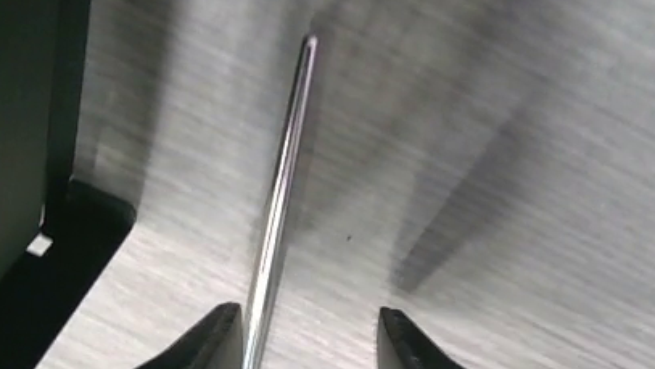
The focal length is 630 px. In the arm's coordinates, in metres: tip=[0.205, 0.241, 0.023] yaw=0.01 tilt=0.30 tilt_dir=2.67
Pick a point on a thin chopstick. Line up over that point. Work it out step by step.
Thin chopstick: at (277, 205)
Spot straight below the gripper: (315, 276)
Offset right in the image ≈ -0.009 m
Offset up in the image ≈ 0.022 m
Image right, in the arm's axes = (cos(yaw), sin(yaw)) = (cos(0.01), sin(0.01)) = (1.000, 0.010)
Image up, in the arm's axes = (-sin(yaw), cos(yaw)) = (-0.010, 1.000)
Move = offset right × image right + offset up × image up = -0.009 × (1.000, 0.010) + 0.022 × (-0.010, 1.000) = (-0.009, 0.022) m
New position = tip + move = (0.205, 0.241) + (-0.009, 0.022) = (0.196, 0.263) m
Length of the move = √((-0.009)² + 0.022²) = 0.024 m
Lined up before moving (within 0.02 m)? 0.024 ≥ 0.02, so no
